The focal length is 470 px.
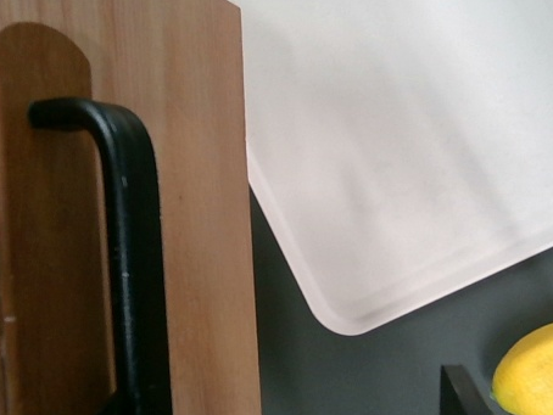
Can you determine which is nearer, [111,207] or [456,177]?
[111,207]

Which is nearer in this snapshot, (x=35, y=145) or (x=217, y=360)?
(x=35, y=145)

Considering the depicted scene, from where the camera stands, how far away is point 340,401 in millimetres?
376

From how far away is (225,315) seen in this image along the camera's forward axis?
194 millimetres

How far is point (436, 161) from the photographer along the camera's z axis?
1.066 ft

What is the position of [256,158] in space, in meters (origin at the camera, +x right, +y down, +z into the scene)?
(-0.016, -0.041, 0.401)

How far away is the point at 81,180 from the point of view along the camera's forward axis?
0.492 ft

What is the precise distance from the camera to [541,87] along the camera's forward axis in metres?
0.29

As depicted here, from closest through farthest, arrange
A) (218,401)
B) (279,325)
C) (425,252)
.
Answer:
1. (218,401)
2. (425,252)
3. (279,325)

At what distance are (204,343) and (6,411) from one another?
6.9cm

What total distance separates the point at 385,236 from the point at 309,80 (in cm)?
13.7

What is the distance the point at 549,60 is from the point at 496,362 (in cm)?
20.7

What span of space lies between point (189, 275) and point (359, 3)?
0.26 meters

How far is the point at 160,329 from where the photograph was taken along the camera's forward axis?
0.421 ft

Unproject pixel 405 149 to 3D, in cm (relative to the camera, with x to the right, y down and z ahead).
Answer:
(9.4, -4.3, 33.6)

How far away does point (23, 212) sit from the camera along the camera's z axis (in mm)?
135

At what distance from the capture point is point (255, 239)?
1.344 feet
